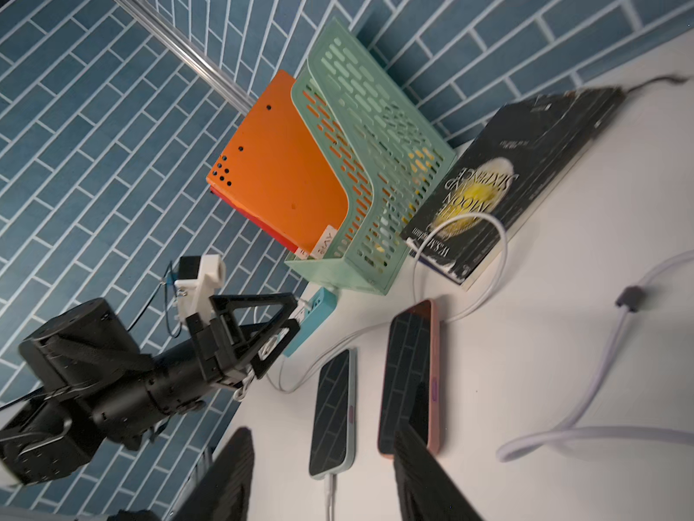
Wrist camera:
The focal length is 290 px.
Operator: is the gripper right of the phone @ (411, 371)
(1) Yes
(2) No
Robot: (2)
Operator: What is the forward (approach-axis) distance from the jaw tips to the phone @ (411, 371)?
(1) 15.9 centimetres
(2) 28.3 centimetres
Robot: (1)
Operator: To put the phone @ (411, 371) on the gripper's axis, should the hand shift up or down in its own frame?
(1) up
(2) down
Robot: (2)
